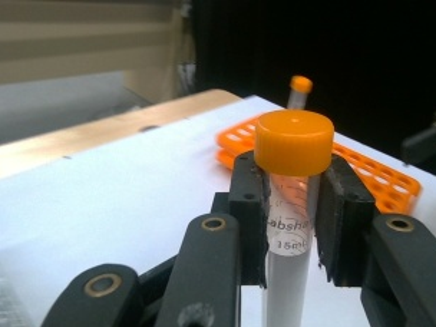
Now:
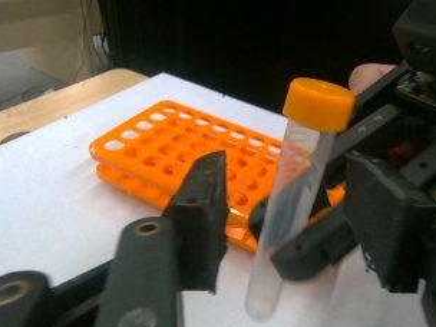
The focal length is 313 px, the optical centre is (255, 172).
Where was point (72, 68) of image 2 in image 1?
[157, 90]
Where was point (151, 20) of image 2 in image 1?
[234, 55]
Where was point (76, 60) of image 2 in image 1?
[162, 84]
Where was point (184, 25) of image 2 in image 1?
[262, 61]
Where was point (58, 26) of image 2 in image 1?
[154, 55]
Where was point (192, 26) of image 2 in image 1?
[270, 63]
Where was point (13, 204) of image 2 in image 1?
[158, 170]
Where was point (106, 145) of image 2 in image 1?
[229, 136]
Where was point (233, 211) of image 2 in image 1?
hidden
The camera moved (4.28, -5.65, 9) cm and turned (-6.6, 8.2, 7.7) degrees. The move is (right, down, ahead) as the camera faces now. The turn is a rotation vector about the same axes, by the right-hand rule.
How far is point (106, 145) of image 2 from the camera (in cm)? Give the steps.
Match in image 1: (229, 136)
Lens distortion: small
Without the rotation = (229, 136) rotated by (6.6, -8.2, -7.7) degrees = (175, 105)
Shift in x = 175 - 106 = 69 px
Pixels from centre = 175 - 255 = -80 px
Depth = (focal length * move right - pixels from centre * move ahead) / shift = (313 * 4.28 - (-80) * 9) / 69 = (1339.64 - (-720)) / 69 = 2059.64 / 69 = 29.8 cm
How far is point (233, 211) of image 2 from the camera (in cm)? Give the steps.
Match in image 1: hidden, so can't triangulate
Estimated depth ~ 25.6 cm
